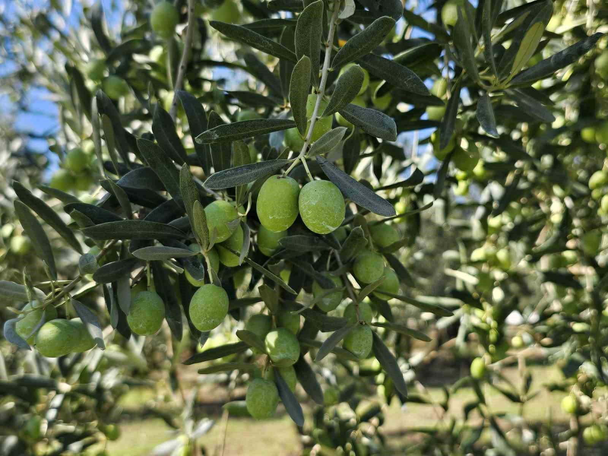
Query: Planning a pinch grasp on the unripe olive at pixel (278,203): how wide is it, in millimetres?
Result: 18 millimetres
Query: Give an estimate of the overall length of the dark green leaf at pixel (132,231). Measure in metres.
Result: 0.050 metres
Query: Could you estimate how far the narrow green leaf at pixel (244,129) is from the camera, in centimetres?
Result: 30.4 centimetres
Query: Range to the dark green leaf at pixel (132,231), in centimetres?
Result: 32.0 centimetres
